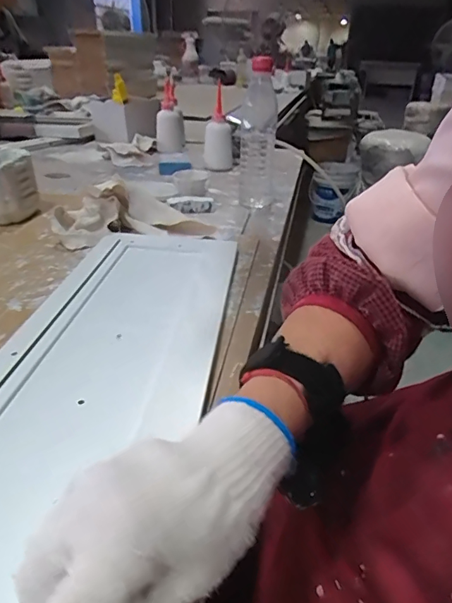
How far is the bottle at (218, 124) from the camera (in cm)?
102.2
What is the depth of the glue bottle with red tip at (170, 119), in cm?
119.3
